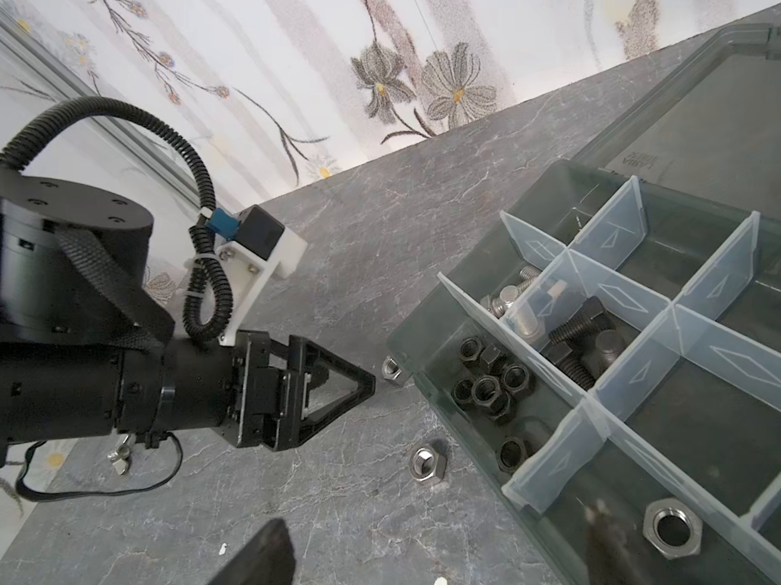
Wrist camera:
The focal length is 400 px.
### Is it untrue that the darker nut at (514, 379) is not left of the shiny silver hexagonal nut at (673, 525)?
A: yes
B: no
A

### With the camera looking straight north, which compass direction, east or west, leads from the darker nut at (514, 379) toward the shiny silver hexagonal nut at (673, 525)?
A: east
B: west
A

